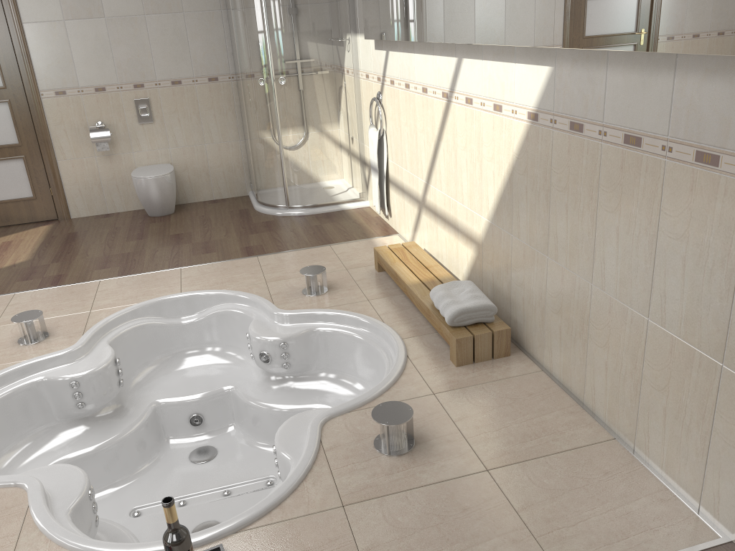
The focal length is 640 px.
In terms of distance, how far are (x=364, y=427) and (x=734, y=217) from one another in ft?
4.69

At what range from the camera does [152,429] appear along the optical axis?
11.0 feet

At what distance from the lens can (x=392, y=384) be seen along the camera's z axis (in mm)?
2670

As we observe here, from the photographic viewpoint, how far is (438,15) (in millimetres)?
2994

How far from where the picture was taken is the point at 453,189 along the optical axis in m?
3.39

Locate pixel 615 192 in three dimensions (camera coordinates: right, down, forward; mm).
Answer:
(799, -267, 2051)

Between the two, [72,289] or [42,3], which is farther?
[42,3]

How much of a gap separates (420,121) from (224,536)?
8.43 feet

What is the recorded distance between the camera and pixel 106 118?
5.29 meters

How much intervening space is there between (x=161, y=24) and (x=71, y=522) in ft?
13.9

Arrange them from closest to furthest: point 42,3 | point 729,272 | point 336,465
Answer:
point 729,272 < point 336,465 < point 42,3

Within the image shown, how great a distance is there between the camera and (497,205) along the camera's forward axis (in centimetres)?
290

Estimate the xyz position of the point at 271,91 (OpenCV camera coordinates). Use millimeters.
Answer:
(-724, -1391, 4810)

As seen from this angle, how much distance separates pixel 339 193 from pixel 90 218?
218 cm

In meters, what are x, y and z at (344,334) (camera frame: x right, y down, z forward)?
(-0.12, 0.31, 3.28)

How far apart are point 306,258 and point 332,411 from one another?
1.82 meters

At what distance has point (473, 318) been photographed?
9.19 feet

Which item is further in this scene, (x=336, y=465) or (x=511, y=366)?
(x=511, y=366)

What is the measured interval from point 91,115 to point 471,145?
360 cm

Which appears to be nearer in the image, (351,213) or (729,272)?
(729,272)

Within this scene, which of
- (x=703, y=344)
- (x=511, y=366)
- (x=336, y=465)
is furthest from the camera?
(x=511, y=366)

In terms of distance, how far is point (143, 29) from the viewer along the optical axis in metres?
5.14

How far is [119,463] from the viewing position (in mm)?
3158
